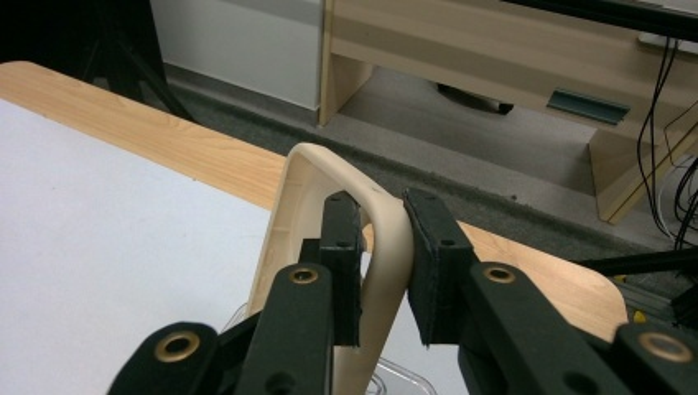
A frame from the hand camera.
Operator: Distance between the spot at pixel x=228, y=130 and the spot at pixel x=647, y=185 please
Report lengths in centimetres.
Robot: 154.3
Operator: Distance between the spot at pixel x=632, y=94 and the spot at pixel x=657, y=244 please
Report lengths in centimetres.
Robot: 59.7
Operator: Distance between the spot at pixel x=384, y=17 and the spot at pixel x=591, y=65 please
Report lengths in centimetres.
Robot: 64.2
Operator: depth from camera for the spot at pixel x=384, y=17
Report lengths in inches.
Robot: 46.6
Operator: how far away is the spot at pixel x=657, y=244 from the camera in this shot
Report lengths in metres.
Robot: 1.268
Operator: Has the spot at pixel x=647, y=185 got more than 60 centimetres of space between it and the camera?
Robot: Yes
